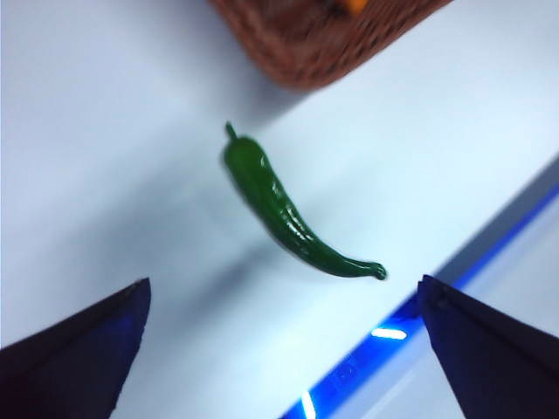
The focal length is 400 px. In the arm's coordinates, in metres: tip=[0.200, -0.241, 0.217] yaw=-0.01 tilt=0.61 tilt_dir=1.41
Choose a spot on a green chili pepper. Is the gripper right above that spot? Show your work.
Green chili pepper: pixel (288, 213)
Going straight down, the gripper lands at: (261, 307)
Offset right in the picture ≈ 0.017 m
Offset up in the picture ≈ 0.067 m
Picture right, in the arm's axes = (cos(yaw), sin(yaw)) = (cos(-0.01), sin(-0.01)) = (1.000, -0.010)
Picture up, in the arm's axes = (-sin(yaw), cos(yaw)) = (0.010, 1.000)
Move = offset right × picture right + offset up × picture up = 0.017 × (1.000, -0.010) + 0.067 × (0.010, 1.000) = (0.018, 0.067) m
Target = tip + move = (0.200, -0.241) + (0.018, 0.067) = (0.218, -0.174) m
Length of the move = √(0.018² + 0.067²) = 0.069 m
Lined up (within 0.02 m)? 0.069 ≥ 0.02, so no
